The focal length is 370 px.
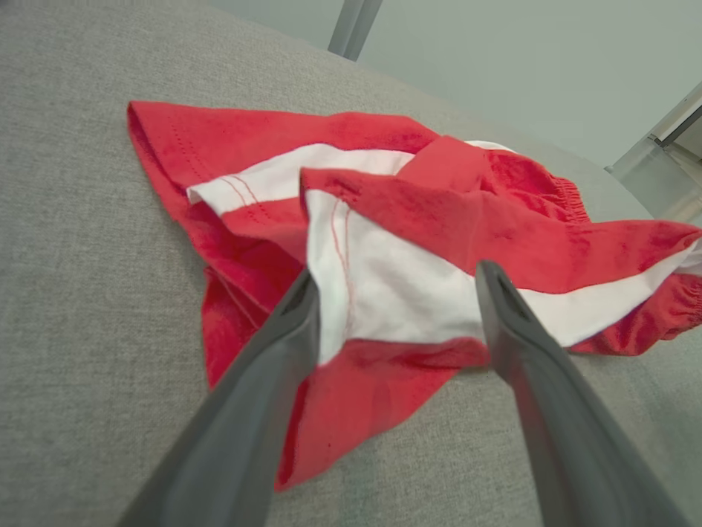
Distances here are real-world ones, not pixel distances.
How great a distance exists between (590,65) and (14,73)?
99.2 centimetres

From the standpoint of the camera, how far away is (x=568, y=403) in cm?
6.1

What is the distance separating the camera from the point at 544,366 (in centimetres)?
6.8

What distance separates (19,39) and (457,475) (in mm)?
286

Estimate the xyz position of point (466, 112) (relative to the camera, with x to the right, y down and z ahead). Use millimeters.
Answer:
(135, -177, 409)

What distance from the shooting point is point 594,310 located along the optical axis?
191mm

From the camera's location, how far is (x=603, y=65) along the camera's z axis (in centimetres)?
76.4

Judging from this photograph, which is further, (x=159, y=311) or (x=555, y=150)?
(x=555, y=150)

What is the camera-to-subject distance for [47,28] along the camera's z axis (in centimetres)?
19.4

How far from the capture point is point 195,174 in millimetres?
165

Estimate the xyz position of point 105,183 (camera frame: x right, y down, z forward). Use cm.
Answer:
(-9.8, -3.2, 15.3)

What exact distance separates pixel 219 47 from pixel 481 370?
266 mm

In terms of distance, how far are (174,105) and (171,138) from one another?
0.76 inches

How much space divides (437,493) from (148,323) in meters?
0.123

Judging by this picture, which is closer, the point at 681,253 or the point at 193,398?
the point at 193,398

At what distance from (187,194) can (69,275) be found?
1.83 inches

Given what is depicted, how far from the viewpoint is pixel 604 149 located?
994 mm

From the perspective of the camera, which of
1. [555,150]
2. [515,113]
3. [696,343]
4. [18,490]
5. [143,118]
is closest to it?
[18,490]

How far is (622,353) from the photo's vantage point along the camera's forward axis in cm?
20.1

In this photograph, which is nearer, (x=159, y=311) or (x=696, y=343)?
(x=159, y=311)

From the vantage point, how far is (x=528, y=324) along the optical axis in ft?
0.247

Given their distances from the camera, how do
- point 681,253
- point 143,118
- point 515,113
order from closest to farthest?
point 143,118 < point 681,253 < point 515,113

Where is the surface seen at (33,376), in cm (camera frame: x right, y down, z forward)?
(-9.1, 3.2, 11.1)
